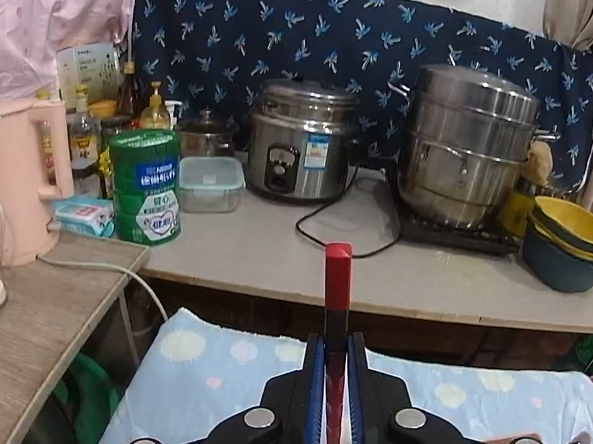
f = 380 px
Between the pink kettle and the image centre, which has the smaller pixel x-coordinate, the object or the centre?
the object
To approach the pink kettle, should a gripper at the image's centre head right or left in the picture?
left
